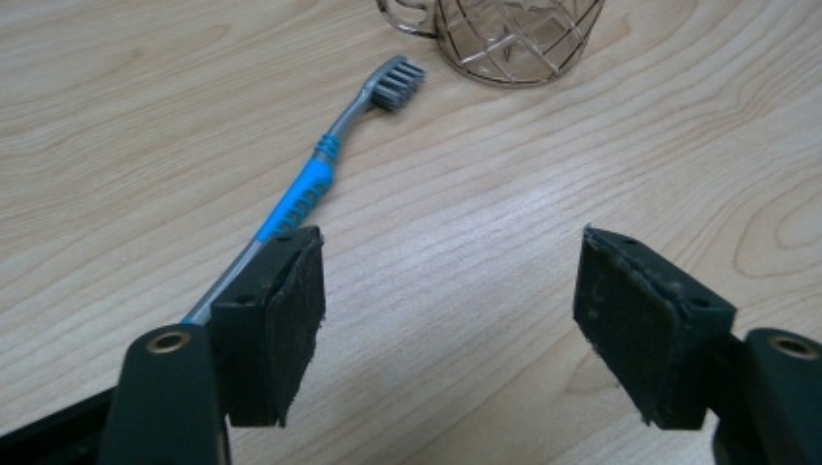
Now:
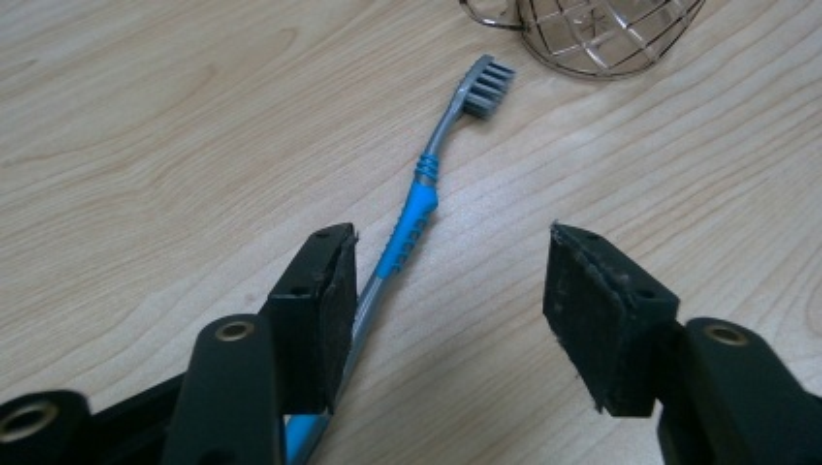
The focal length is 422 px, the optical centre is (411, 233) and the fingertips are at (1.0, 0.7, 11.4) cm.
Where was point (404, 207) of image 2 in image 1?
[297, 179]
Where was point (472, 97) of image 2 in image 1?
[380, 90]
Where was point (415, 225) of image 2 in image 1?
[304, 196]
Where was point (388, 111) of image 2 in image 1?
[304, 100]
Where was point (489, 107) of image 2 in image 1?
[396, 99]
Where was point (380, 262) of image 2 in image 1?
[262, 227]
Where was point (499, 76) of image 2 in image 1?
[409, 73]
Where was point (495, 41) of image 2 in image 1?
[414, 49]
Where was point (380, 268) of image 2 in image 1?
[261, 232]
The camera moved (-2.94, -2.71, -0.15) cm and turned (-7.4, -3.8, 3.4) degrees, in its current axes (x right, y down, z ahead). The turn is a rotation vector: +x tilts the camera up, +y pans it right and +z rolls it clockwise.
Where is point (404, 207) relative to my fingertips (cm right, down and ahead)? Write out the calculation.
In image 1: (297, 179)
Lens distortion: small
Corrected for the turn = (297, 179) rotated by (7.4, 3.8, -3.4) degrees = (320, 130)
Parallax in x = 320 - 404 = -84 px
Pixels from centre = 320 - 411 = -91 px
Depth = (focal length * move right - pixels from centre * move ahead) / parallax = (422 * (-2.94) - (-91) * (-0.15)) / (-84) = (-1240.68 - 13.65) / (-84) = -1254.33 / (-84) = 14.9 cm
Right of the camera = (x - centre x) * depth / focal length = (404 - 411) * 14.9 / 422 = -0.2 cm
Down from the camera = (y - centre y) * depth / focal length = (207 - 233) * 14.9 / 422 = -0.9 cm
From the fingertips = (right, down, depth) - fingertips = (-0.2, -0.9, 14.9) - (1.0, 0.7, 11.4) = (-1.2, -1.6, 3.5) cm
Would the fingertips close on that exact spot? no
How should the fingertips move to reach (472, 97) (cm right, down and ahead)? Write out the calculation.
In image 1: (380, 90)
Lens distortion: small
Corrected for the turn = (380, 90) rotated by (7.4, 3.8, -3.4) degrees = (397, 28)
Parallax in x = 397 - 472 = -75 px
Pixels from centre = 397 - 411 = -14 px
Depth = (focal length * move right - pixels from centre * move ahead) / parallax = (422 * (-2.94) - (-14) * (-0.15)) / (-75) = (-1240.68 - 2.1) / (-75) = -1242.78 / (-75) = 16.6 cm
Right of the camera = (x - centre x) * depth / focal length = (472 - 411) * 16.6 / 422 = 2.4 cm
Down from the camera = (y - centre y) * depth / focal length = (97 - 233) * 16.6 / 422 = -5.3 cm
From the fingertips = (right, down, depth) - fingertips = (2.4, -5.3, 16.6) - (1.0, 0.7, 11.4) = (1.4, -6.0, 5.2) cm
Would the fingertips close on that exact spot? no
